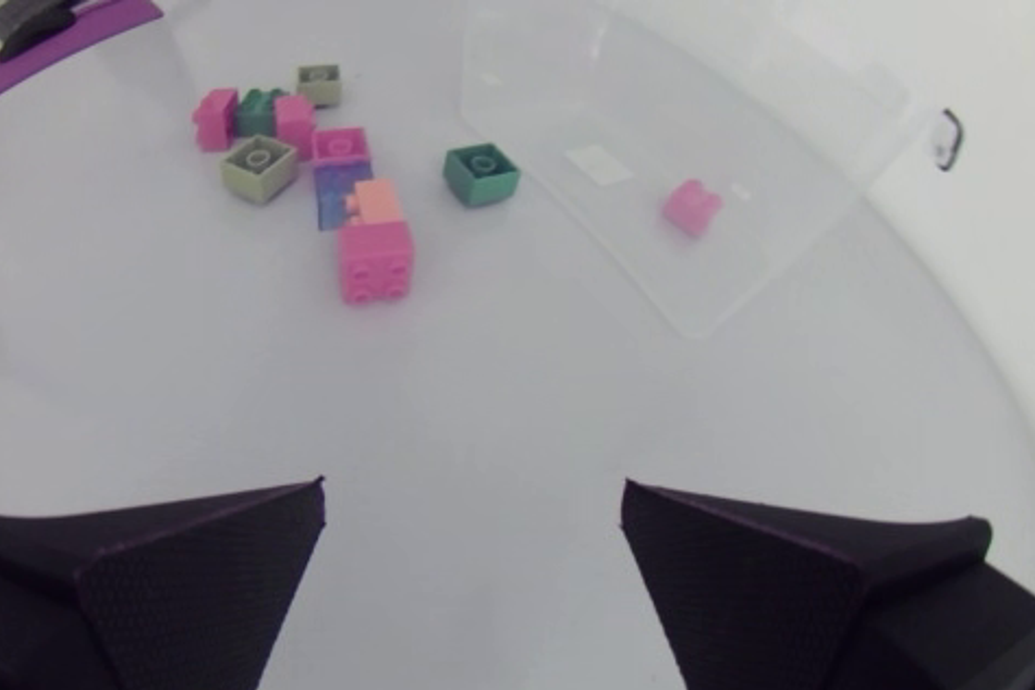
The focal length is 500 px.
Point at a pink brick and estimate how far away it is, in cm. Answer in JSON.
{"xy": [375, 242], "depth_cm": 20.5}
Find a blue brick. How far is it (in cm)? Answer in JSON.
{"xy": [336, 177], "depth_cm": 24.0}
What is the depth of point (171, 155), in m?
0.256
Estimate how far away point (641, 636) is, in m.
0.169
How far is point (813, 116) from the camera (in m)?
0.241
